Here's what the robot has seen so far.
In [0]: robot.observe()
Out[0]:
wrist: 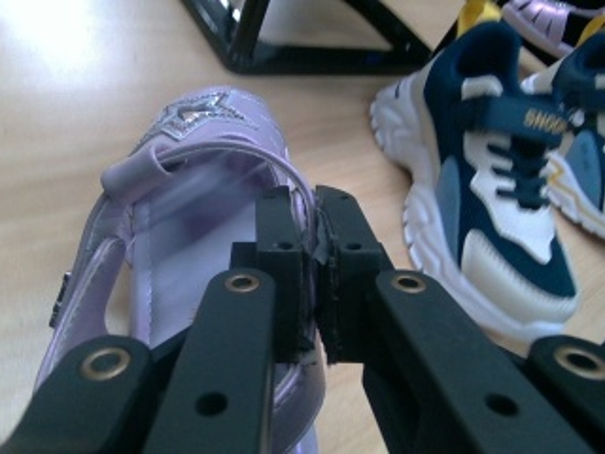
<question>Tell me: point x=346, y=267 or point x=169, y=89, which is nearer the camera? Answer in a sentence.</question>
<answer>I'd say point x=346, y=267.</answer>
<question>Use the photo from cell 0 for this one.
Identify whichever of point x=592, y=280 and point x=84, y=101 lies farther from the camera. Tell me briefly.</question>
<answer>Point x=592, y=280, by depth.</answer>
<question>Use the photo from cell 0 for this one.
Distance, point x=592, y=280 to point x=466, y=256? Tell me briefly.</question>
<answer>roughly 0.171 metres</answer>
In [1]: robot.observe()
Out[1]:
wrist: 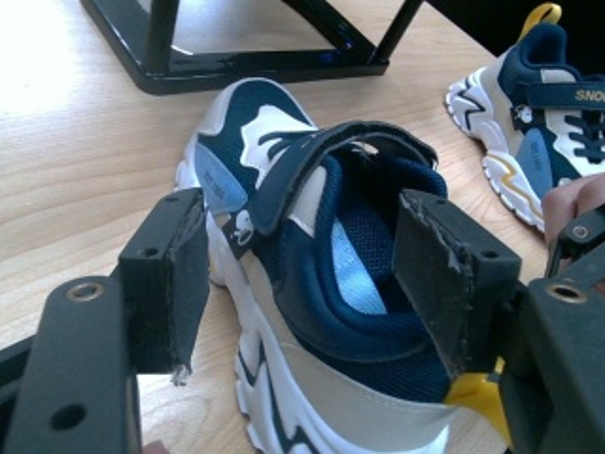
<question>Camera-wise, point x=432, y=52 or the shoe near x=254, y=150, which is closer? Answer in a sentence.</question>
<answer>It looks like the shoe near x=254, y=150 is nearer.</answer>
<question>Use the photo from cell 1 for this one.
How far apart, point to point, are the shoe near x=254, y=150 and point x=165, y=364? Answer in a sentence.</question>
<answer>I get 0.145 metres.</answer>
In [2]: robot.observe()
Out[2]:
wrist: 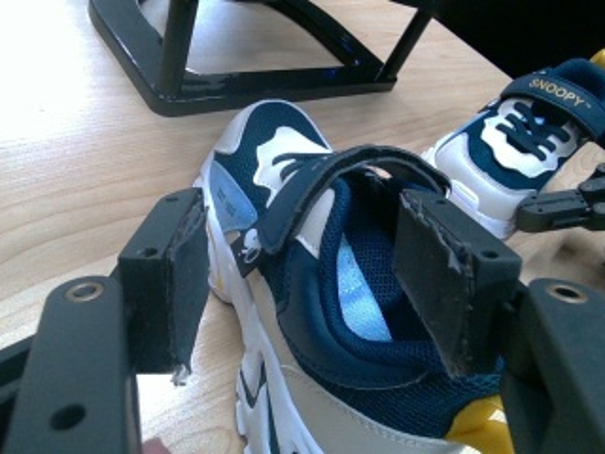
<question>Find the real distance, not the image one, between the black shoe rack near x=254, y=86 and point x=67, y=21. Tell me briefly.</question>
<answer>approx 0.148 metres</answer>
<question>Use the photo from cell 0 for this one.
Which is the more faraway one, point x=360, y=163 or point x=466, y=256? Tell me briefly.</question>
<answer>Point x=360, y=163.</answer>
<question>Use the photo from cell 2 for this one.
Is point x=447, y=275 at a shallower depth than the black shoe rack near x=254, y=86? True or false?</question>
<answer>True</answer>
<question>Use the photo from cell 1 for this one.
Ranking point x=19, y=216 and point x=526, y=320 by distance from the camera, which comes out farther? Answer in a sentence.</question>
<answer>The more distant is point x=19, y=216.</answer>
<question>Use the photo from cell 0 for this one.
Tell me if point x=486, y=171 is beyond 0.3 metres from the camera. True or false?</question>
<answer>False</answer>
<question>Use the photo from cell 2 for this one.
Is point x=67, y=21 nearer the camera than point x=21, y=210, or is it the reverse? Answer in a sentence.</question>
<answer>Point x=21, y=210 is in front.</answer>
